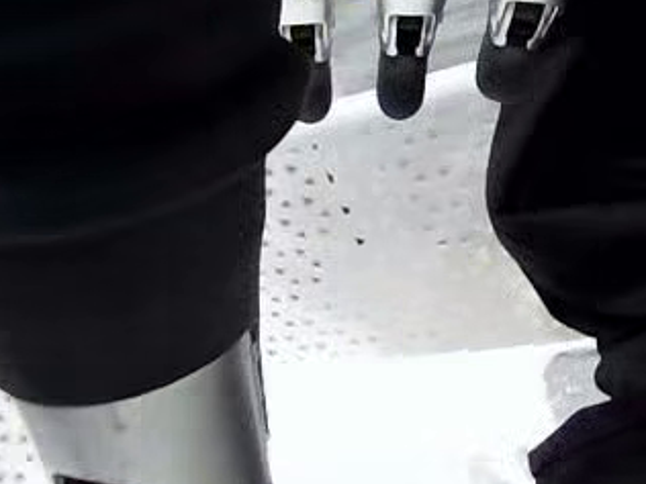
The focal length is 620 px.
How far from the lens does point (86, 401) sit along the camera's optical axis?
0.183 feet

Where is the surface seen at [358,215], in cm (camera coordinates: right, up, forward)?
(1.4, 1.0, 23.3)

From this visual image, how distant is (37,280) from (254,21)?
0.091 ft

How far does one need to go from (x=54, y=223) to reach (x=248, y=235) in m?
0.019

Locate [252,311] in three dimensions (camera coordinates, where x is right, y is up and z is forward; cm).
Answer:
(-0.7, -0.7, 6.4)

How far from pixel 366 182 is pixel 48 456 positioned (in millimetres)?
175

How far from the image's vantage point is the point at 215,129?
0.163 feet

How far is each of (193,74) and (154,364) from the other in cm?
2.6

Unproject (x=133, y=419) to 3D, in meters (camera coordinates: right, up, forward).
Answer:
(-0.018, -0.017, 0.058)

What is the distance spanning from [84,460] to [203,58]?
0.039 metres

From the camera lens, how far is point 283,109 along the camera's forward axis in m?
0.057

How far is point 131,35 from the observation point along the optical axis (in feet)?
0.142

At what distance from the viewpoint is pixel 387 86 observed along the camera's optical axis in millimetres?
171

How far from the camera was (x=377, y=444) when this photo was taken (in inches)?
10.25

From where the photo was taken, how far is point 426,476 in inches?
9.60

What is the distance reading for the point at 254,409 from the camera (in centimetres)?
6.8

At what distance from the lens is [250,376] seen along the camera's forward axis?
0.066 metres
